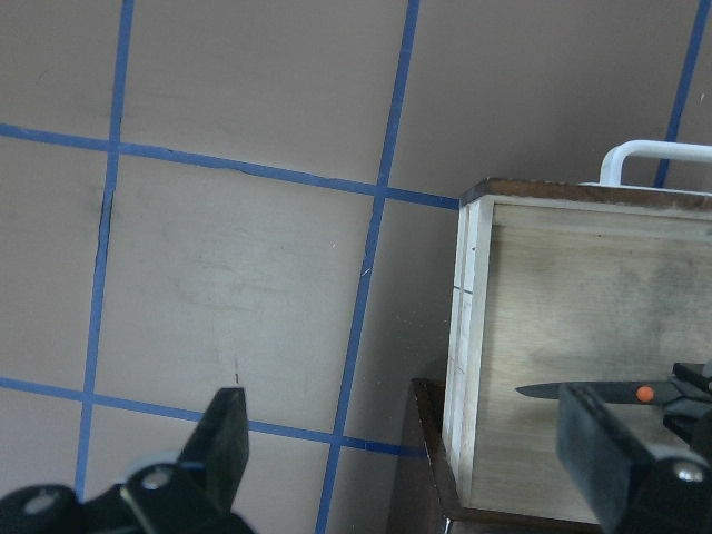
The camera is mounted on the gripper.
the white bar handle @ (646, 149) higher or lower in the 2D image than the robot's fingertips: higher
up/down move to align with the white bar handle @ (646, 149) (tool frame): 3.0 inches up
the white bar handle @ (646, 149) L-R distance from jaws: 6.9 inches right
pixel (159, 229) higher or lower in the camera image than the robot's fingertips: higher
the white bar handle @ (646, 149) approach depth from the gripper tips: 8.6 inches
